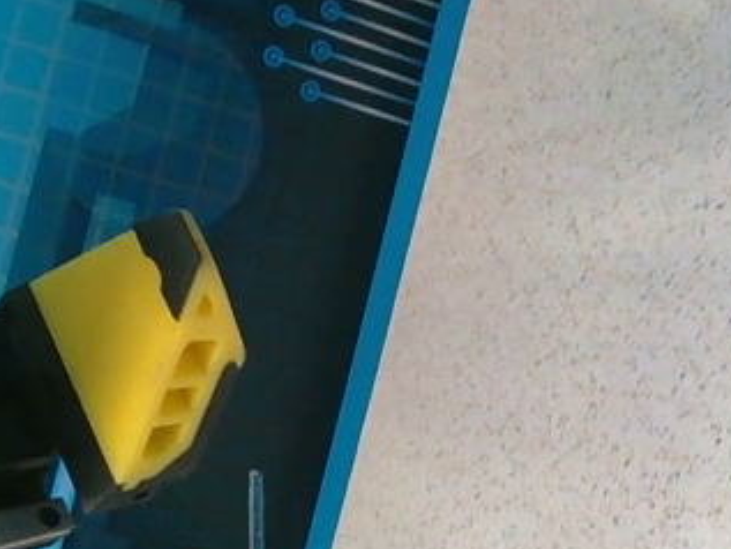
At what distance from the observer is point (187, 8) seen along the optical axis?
0.750 meters

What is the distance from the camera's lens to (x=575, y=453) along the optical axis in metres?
0.473

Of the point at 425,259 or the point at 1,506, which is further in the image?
the point at 425,259

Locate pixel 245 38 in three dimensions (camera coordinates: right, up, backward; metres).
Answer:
(-0.103, 0.200, -0.769)

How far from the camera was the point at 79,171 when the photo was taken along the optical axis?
28.16 inches

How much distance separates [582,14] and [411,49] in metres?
0.256

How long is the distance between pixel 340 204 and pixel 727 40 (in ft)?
1.300

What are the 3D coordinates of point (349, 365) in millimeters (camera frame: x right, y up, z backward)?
(-16, -81, -803)

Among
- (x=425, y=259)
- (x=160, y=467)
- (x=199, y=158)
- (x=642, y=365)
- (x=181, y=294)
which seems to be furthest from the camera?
(x=199, y=158)

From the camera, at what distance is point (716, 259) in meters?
0.424

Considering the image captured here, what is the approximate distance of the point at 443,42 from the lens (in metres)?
0.813

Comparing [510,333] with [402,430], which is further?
[402,430]

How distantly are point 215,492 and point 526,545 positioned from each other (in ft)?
1.125

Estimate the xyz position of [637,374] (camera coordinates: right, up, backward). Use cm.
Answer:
(12.8, -4.8, -44.8)

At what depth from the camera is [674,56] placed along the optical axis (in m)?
0.495

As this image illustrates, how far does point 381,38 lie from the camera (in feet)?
2.679

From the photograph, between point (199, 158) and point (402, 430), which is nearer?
point (402, 430)

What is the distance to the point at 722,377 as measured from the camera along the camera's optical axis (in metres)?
0.401

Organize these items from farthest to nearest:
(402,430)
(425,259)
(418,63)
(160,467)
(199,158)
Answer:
1. (418,63)
2. (199,158)
3. (425,259)
4. (402,430)
5. (160,467)

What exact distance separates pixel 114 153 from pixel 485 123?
0.970 feet

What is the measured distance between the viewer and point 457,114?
72.0 cm

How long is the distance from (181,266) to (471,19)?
23.91 inches

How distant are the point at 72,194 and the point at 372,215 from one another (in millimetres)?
262
